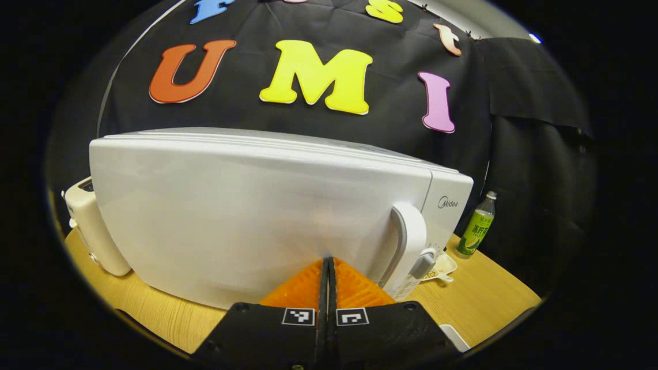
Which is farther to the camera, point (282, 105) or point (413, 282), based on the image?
point (282, 105)

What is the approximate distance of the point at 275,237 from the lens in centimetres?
11.5

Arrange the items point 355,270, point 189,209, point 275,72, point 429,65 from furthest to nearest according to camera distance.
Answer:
point 429,65 > point 275,72 > point 355,270 > point 189,209

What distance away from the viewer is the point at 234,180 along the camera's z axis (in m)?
0.097

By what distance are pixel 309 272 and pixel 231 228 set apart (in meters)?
0.062

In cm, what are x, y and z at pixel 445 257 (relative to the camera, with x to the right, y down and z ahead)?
(27.2, 19.6, 34.0)

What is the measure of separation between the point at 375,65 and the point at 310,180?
647 mm

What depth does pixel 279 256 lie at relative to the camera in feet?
0.397

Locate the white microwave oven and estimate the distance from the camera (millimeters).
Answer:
[239,212], 104 millimeters

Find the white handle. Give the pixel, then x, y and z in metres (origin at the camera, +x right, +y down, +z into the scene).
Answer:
(411, 241), at (0.056, 0.044, 0.110)

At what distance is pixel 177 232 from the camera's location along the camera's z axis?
9.8cm

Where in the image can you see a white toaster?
(93, 230)

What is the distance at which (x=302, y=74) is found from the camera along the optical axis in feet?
1.561

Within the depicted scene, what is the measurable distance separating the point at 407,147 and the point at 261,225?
600 mm

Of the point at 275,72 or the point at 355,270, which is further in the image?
the point at 275,72

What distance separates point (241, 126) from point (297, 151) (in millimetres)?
482

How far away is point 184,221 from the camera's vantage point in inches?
3.82

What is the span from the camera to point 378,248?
0.452ft

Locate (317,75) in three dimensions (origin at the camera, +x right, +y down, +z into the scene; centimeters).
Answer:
(-3.8, -39.3, 48.5)

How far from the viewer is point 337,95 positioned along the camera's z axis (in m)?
0.513
